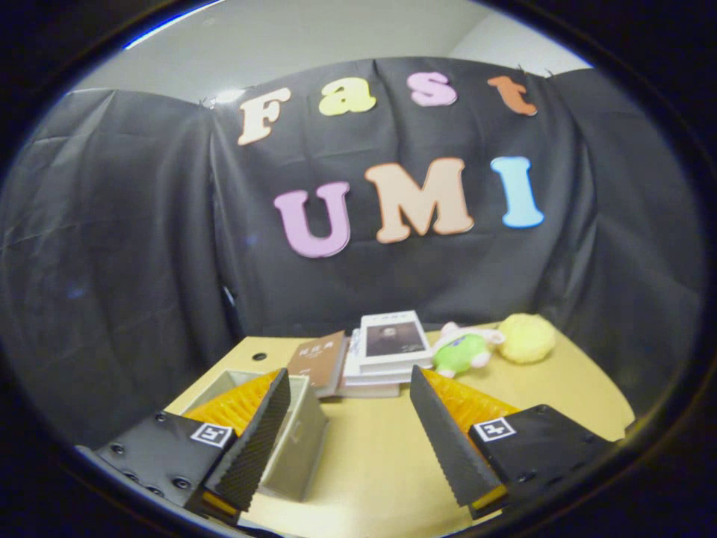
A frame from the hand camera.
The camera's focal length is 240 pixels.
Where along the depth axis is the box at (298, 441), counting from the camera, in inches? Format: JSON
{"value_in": 10.5}
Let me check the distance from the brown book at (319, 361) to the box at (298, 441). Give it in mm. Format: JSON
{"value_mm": 312}
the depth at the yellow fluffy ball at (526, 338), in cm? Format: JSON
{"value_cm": 49.5}
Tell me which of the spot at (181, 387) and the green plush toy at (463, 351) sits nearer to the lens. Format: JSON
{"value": "green plush toy at (463, 351)"}
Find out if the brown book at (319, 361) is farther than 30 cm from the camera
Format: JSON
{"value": true}
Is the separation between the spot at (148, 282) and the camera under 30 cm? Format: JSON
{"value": false}
